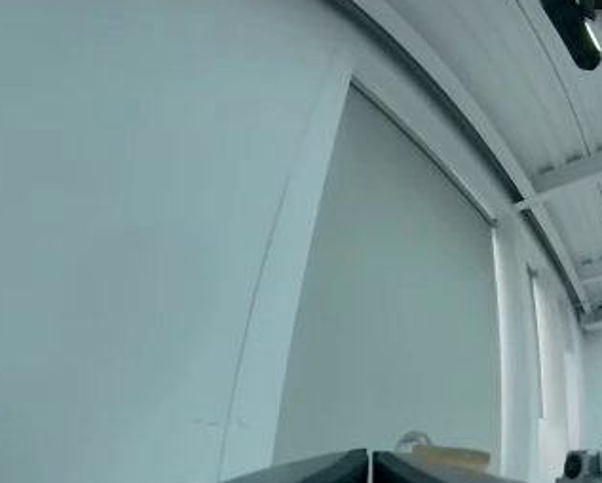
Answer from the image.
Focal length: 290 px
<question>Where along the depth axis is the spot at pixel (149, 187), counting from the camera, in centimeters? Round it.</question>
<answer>55 cm</answer>
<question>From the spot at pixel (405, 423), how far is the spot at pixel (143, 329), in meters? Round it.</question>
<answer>0.87 m</answer>
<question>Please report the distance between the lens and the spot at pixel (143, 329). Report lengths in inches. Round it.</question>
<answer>18 in</answer>
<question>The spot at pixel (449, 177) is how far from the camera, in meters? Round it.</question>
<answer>1.73 m</answer>
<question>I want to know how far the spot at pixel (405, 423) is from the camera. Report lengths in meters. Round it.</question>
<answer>0.82 m</answer>
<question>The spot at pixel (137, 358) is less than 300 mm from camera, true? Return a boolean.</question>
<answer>False</answer>
